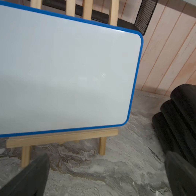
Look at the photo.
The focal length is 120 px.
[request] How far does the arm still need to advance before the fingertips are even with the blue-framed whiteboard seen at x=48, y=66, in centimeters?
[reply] ~12.8 cm
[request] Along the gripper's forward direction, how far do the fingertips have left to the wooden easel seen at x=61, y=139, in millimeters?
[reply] ~113 mm
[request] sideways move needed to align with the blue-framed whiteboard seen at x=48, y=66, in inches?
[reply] 3.7 in to the left
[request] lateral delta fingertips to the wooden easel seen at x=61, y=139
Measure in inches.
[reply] 3.6 in to the left
